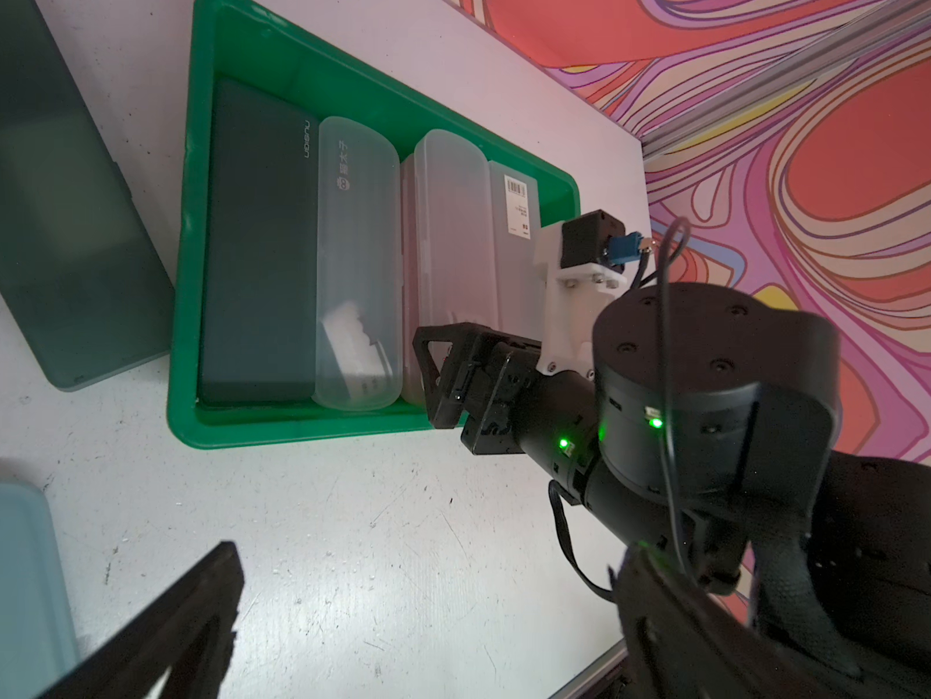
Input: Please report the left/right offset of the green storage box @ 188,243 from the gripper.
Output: Left 12.3 centimeters.
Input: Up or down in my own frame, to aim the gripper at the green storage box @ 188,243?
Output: Up.
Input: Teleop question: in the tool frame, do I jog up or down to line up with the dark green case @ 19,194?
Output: Up.
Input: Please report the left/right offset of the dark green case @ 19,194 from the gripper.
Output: Left 20.6 centimeters.
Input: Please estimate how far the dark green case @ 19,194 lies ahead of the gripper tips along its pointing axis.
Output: 14.5 centimeters.
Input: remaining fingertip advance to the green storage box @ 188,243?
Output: 13.9 centimeters.
